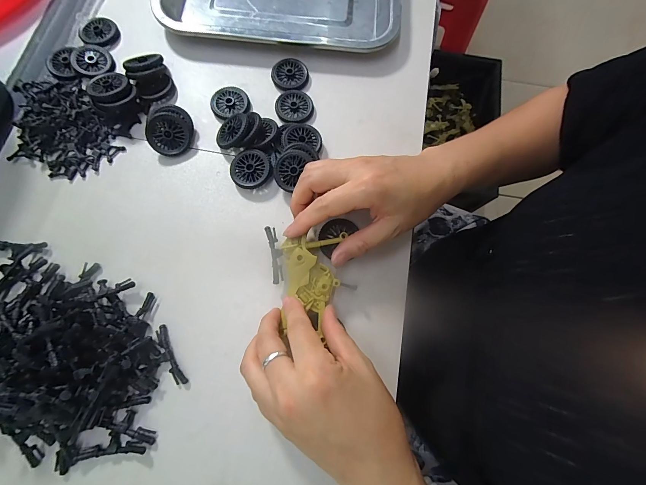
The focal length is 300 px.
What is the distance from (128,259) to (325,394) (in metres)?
0.209

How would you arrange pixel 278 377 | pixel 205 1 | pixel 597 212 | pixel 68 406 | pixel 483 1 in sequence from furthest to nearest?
pixel 483 1 > pixel 205 1 > pixel 597 212 > pixel 68 406 > pixel 278 377

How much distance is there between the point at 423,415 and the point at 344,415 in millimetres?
272

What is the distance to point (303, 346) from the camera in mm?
181

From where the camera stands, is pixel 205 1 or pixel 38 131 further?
pixel 205 1

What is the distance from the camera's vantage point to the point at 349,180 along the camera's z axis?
223 mm

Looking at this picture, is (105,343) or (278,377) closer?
(278,377)

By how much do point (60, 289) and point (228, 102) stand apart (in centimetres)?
22.0

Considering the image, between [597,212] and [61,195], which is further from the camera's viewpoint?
[597,212]

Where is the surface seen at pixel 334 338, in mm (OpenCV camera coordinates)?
(8, 68, 213)

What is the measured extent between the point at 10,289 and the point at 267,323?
0.228 metres

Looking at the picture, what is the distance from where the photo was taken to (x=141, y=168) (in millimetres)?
288

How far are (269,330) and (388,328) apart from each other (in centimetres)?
10.6

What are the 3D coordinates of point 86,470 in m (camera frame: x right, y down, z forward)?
(-0.172, 0.166, 0.219)

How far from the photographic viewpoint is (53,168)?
28.1cm

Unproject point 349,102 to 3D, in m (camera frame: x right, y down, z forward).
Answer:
(0.028, -0.148, 0.318)

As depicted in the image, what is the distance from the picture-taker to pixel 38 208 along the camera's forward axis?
27.3 cm

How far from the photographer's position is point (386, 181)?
22.1cm

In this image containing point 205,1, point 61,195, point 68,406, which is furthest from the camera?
point 205,1

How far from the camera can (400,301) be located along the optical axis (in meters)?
0.262

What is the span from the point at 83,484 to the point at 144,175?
248 millimetres

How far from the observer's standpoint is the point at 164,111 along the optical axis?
283 mm

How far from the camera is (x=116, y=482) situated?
218 millimetres
